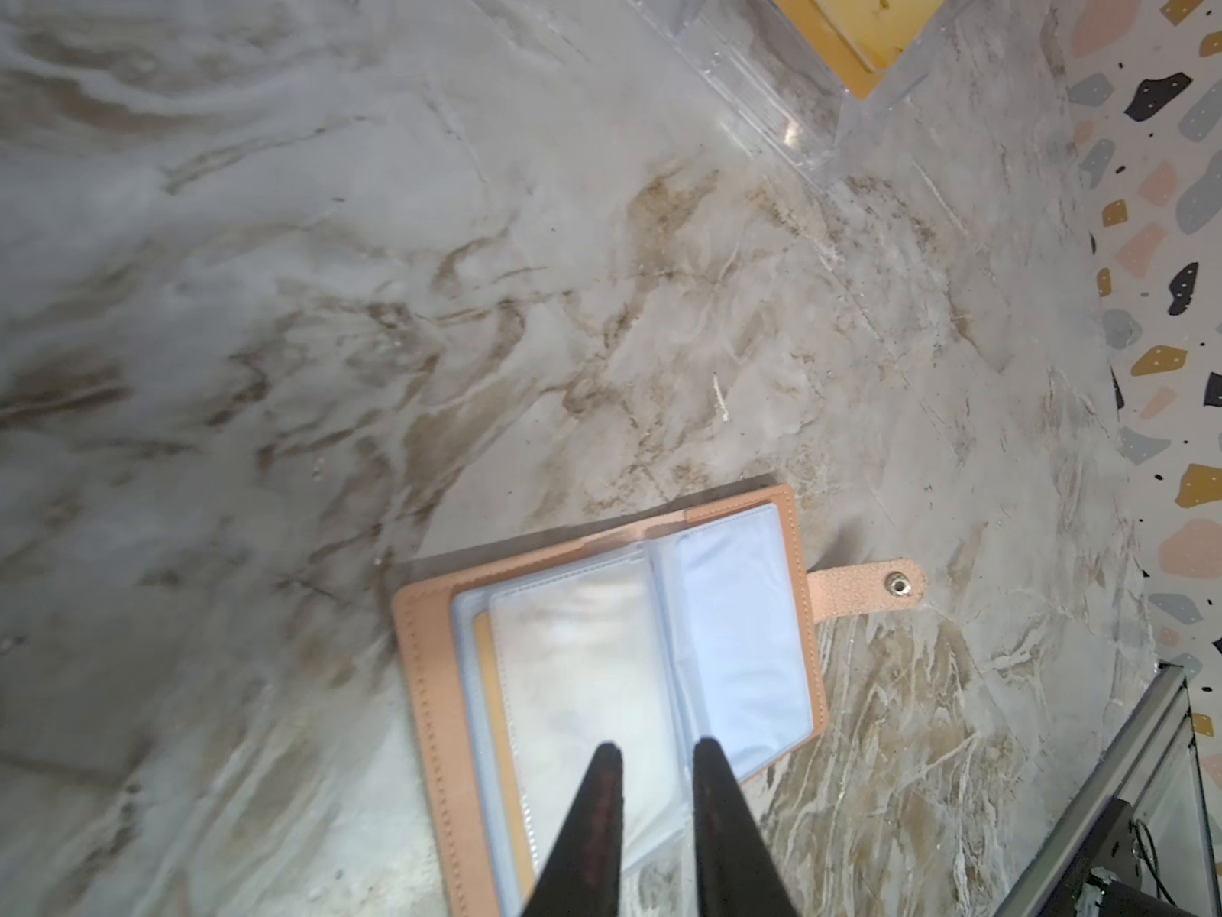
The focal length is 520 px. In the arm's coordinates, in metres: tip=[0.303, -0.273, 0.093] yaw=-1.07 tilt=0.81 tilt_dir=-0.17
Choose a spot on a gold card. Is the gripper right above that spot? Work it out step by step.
Gold card: pixel (489, 675)
Where the gripper would land: (519, 696)
Error right in the image ~ -0.009 m
Error up in the image ~ 0.006 m
Image right, in the arm's axes = (cos(yaw), sin(yaw)) = (cos(-1.07), sin(-1.07)) = (0.480, -0.877)
Image up, in the arm's axes = (-sin(yaw), cos(yaw)) = (0.877, 0.480)
Move = error right * image right + error up * image up = -0.009 * (0.480, -0.877) + 0.006 * (0.877, 0.480) = (0.001, 0.011) m
Target = tip + move = (0.303, -0.273) + (0.001, 0.011) = (0.304, -0.262) m
Distance to move = sqrt(0.001**2 + 0.011**2) = 0.011 m
Lined up (within 0.02 m)? 0.011 < 0.02, so yes
